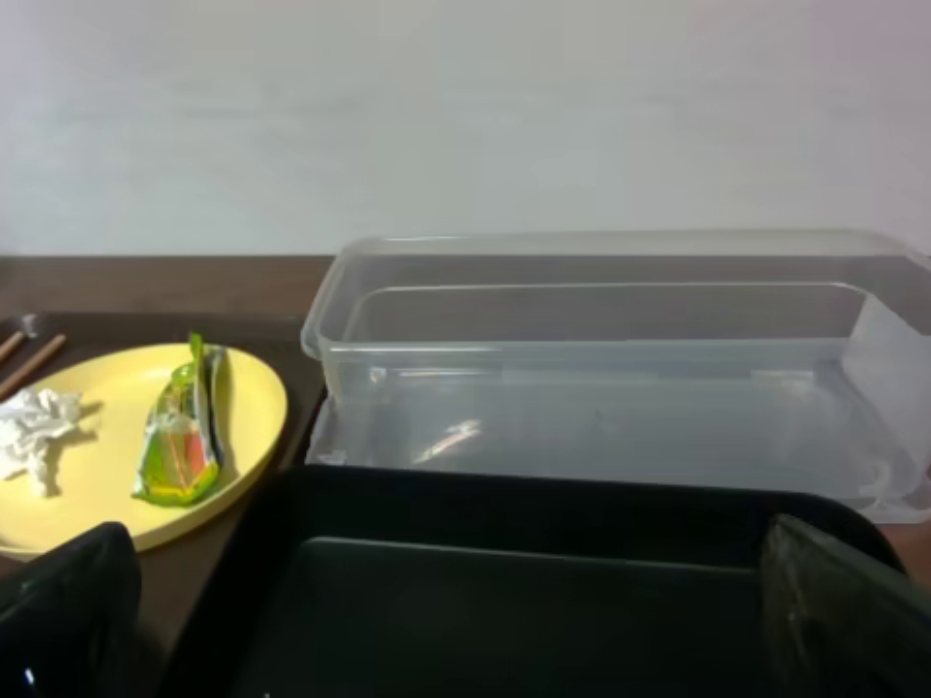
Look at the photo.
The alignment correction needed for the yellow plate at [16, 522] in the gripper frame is 21.8 cm left and 14.6 cm down.
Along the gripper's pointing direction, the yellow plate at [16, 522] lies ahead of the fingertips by 18.2 cm.
